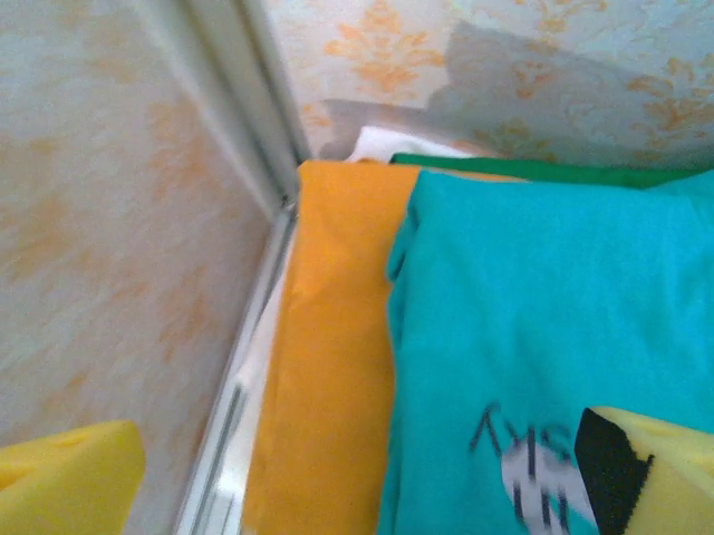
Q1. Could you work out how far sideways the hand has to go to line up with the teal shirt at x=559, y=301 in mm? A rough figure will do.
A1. right 79 mm

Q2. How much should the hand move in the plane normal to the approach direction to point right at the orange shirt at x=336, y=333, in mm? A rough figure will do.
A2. left 10 mm; down 47 mm

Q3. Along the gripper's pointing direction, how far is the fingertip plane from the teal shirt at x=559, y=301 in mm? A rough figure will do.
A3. ~80 mm

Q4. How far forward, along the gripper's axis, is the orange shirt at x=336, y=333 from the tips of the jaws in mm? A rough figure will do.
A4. ~105 mm

